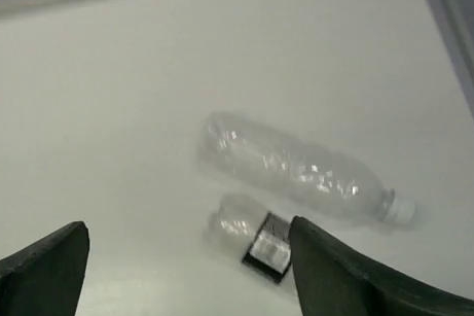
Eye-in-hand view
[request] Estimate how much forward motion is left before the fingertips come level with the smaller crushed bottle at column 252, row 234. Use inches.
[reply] Approximately 4.3 in.
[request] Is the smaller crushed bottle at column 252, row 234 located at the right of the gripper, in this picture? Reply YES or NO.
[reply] YES.
